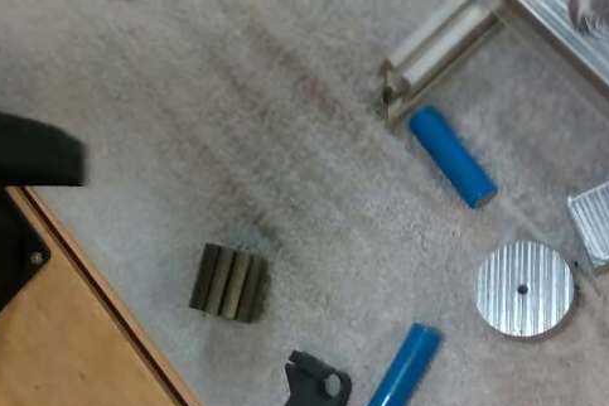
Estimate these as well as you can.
Wider than 30 millimeters? I mean the round grey metal disc. (yes/no)

Yes.

Estimate the true distance between the round grey metal disc at (526, 288) and the blue cylinder at (411, 362). [millimetres]

About 74 millimeters.

